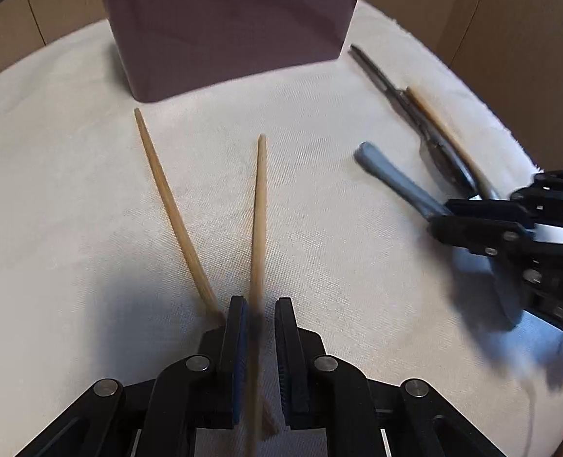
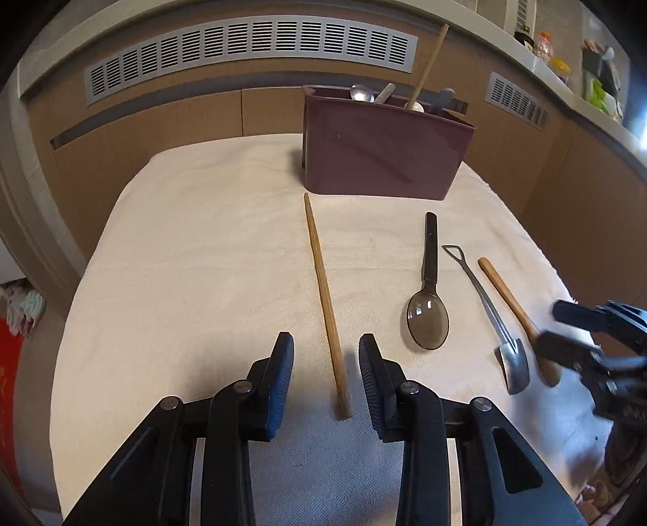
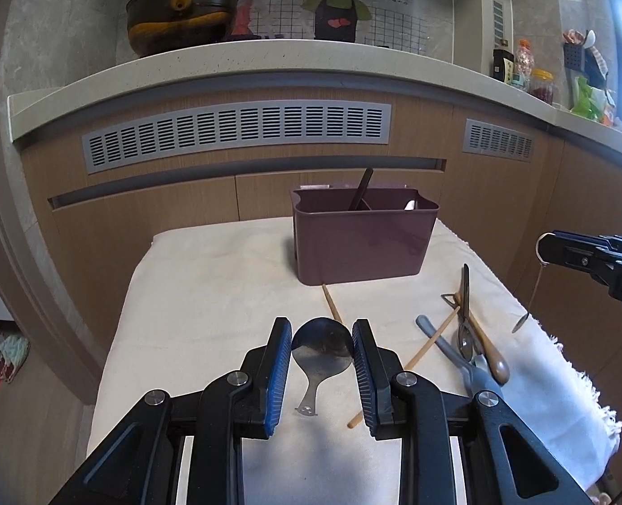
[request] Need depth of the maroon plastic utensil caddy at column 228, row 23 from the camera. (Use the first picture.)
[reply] 15.4 cm
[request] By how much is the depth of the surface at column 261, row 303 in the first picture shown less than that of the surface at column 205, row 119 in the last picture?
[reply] 27.0 cm
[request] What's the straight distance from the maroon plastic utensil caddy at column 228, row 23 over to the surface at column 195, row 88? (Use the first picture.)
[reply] 5.4 cm
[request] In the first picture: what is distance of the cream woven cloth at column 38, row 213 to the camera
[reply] 13.7 cm
